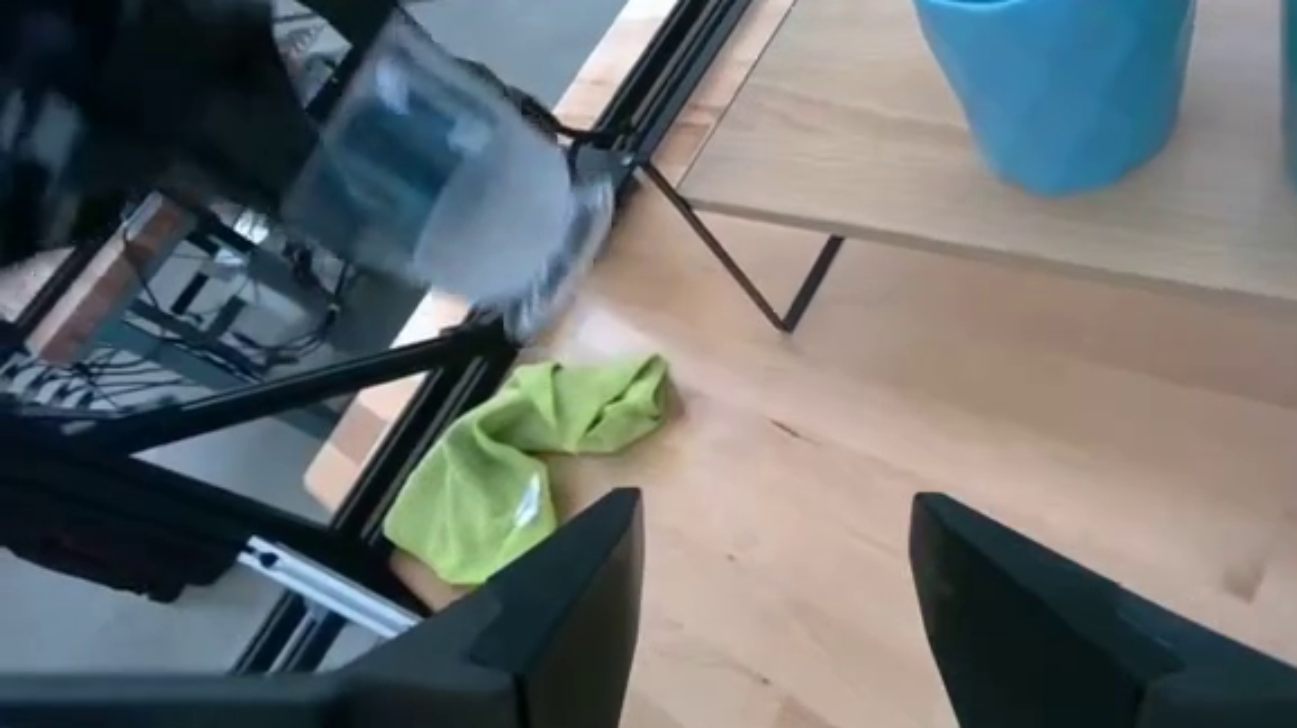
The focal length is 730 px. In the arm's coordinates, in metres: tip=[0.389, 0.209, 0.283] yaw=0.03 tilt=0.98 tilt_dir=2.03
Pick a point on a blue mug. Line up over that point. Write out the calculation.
Blue mug: pixel (1062, 57)
Where the gripper would land: (1084, 697)
Offset right in the picture ~ 0.058 m, after correcting for the viewing angle (in raw pixels, the point is left of the landing spot)
Offset up in the picture ~ 0.162 m
Picture right, in the arm's axes = (cos(yaw), sin(yaw)) = (cos(0.03), sin(0.03)) = (1.000, 0.030)
Picture up, in the arm's axes = (-sin(yaw), cos(yaw)) = (-0.030, 1.000)
Move = offset right * picture right + offset up * picture up = 0.058 * (1.000, 0.030) + 0.162 * (-0.030, 1.000) = (0.053, 0.164) m
Goal = tip + move = (0.389, 0.209) + (0.053, 0.164) = (0.442, 0.373) m
Distance to move = sqrt(0.053**2 + 0.164**2) = 0.172 m
Already lined up (within 0.02 m)? 0.172 >= 0.02, so no
